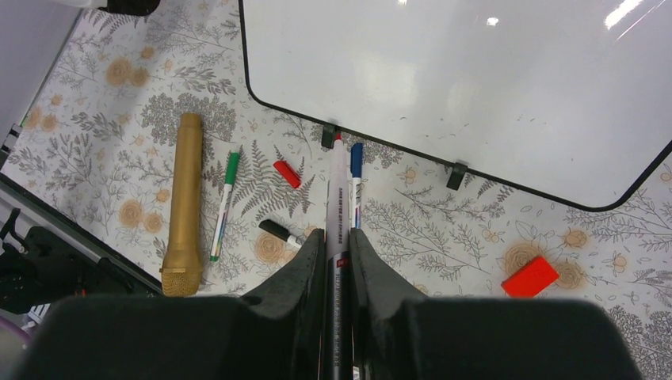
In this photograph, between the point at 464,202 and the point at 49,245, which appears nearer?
the point at 464,202

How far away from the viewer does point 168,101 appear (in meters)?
0.487

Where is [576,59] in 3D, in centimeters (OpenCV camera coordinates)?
(18.7, -10.6, 26.7)

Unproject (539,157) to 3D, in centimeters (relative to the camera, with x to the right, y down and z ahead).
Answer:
(19.0, -3.5, 32.3)

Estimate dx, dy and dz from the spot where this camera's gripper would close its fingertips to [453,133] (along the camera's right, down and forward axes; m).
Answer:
(0.116, -0.079, 0.196)

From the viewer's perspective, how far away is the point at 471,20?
0.281 metres

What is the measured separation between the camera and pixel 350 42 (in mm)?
335

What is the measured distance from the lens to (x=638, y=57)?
9.84 inches

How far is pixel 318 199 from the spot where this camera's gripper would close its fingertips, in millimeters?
272

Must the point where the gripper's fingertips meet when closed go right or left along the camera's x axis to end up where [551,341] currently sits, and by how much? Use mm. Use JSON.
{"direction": "right", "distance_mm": 20}

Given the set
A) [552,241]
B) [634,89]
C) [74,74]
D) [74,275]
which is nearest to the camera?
[634,89]

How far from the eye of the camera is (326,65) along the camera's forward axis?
36.0 cm

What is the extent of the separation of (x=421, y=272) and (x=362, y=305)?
0.330 m

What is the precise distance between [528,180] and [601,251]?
0.356 feet

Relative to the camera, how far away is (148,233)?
0.466m

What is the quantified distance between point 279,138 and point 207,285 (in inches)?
8.29

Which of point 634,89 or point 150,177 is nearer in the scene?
point 634,89

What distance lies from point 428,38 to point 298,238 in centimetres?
25.6

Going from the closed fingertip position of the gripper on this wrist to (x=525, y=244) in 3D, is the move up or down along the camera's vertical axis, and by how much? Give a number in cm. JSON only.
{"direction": "down", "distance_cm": 3.5}

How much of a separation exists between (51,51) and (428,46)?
614 mm

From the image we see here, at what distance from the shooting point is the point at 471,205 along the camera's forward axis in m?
0.381

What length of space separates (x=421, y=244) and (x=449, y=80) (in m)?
0.177

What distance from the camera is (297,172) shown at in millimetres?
431

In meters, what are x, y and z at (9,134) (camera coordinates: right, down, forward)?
(-0.558, -0.101, 0.573)

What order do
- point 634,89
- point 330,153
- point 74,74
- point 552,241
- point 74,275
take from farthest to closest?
point 74,74 > point 74,275 > point 330,153 > point 552,241 > point 634,89

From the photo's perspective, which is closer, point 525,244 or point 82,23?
point 525,244

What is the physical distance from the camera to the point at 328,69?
1.186 ft
